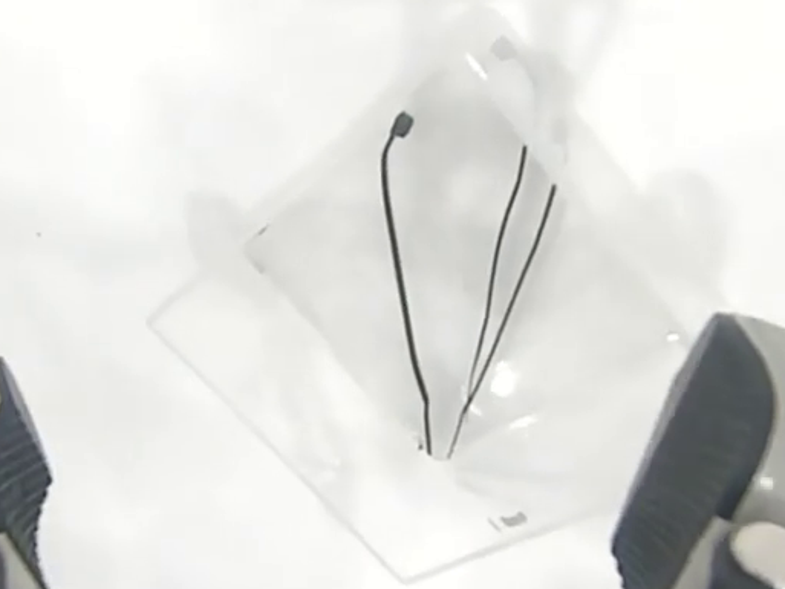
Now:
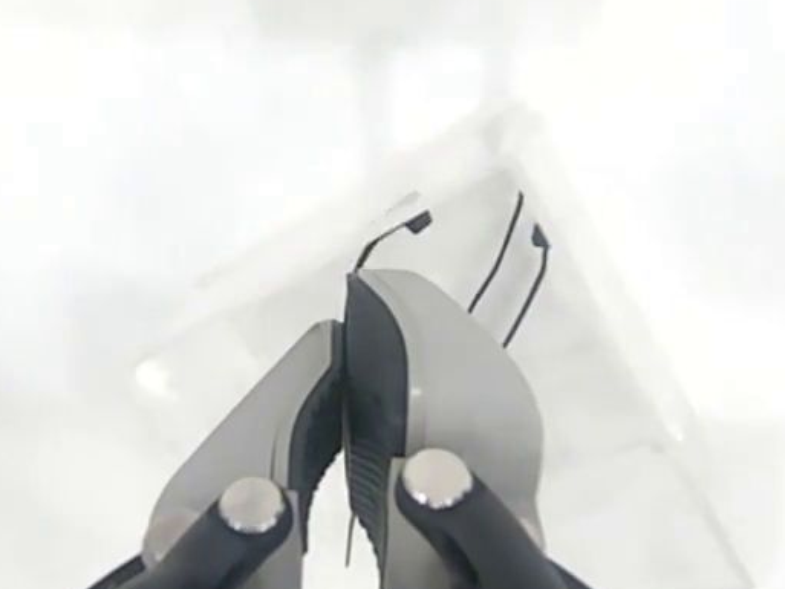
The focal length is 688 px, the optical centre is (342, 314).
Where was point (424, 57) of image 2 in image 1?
out of view
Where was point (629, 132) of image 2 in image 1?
out of view
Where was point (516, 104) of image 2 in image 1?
out of view
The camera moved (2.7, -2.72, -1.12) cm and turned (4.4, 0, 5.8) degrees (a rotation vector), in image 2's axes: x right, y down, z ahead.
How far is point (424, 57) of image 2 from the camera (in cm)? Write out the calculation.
Same point in image 1: out of view, so can't triangulate
Depth ~ 13.5 cm
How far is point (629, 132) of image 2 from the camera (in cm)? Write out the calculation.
Same point in image 1: out of view, so can't triangulate
Depth ~ 13.2 cm
